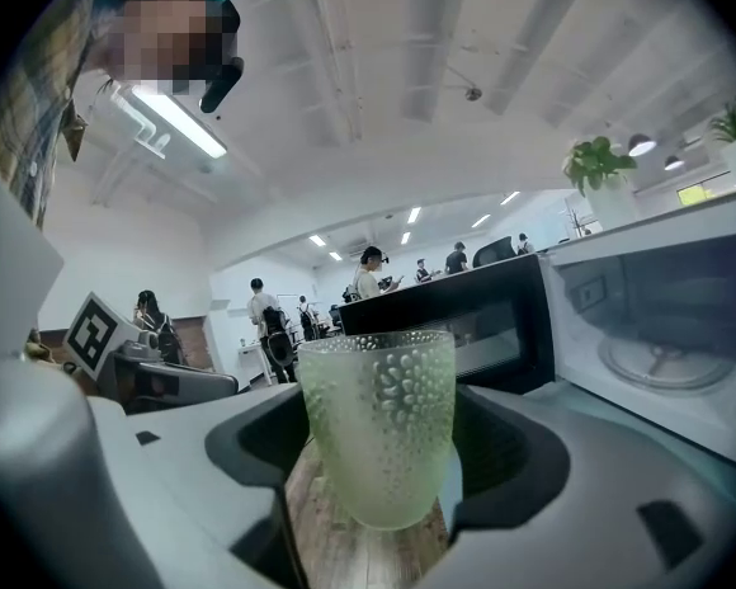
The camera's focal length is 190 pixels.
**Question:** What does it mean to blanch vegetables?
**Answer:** Boil briefly, then cool in ice water

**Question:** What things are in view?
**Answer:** Cup, microwave, gripper, people, potted plants, ceiling lights

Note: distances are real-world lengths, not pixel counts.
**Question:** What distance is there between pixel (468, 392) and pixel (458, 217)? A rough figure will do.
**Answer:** approx 5.3 m

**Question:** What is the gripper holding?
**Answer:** A pale green, bumpy, translucent cup

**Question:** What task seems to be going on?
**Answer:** A gripper seems to be moving a cup into or out of an open microwave.

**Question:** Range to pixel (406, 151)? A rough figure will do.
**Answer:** I'd estimate 2.5 m.

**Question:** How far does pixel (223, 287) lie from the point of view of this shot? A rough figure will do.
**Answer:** Roughly 2.9 m.

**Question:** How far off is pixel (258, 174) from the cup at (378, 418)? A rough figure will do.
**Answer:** Somewhere around 3.4 m.

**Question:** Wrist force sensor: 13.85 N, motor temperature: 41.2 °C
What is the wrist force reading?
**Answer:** The wrist force sensor reads 13.85 N.

